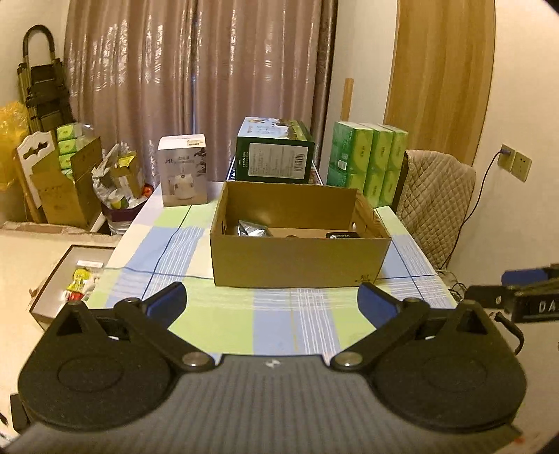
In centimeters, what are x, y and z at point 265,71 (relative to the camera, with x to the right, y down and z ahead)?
(-5.0, -92.0, 140.5)

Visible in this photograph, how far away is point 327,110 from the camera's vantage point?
4.862 ft

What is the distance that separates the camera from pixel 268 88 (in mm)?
1457

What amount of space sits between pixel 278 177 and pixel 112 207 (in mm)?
888

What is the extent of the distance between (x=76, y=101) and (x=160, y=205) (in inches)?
59.88

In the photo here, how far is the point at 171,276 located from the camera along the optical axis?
1.645ft

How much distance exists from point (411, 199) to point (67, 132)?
5.642 ft

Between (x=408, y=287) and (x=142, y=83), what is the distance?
1.77 m

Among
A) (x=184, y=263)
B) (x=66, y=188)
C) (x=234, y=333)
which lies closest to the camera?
(x=234, y=333)

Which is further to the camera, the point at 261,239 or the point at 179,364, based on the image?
the point at 261,239

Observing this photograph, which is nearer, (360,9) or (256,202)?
(256,202)

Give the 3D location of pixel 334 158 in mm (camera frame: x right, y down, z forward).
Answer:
(178, -184, 726)

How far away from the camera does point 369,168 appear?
72.1cm

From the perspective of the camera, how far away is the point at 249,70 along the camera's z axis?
141.8 centimetres

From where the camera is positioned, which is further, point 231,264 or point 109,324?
point 231,264

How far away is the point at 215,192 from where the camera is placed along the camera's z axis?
81.9 centimetres

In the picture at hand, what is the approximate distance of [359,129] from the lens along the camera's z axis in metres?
0.64

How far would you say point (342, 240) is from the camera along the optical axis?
0.44 metres

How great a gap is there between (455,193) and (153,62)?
1793 mm

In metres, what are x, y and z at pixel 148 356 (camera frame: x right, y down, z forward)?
(-0.033, 0.035, 0.056)

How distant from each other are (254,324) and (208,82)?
1.48 metres

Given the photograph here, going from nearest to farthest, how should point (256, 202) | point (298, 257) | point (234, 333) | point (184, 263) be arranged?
point (234, 333) → point (298, 257) → point (184, 263) → point (256, 202)

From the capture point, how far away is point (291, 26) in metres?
1.23
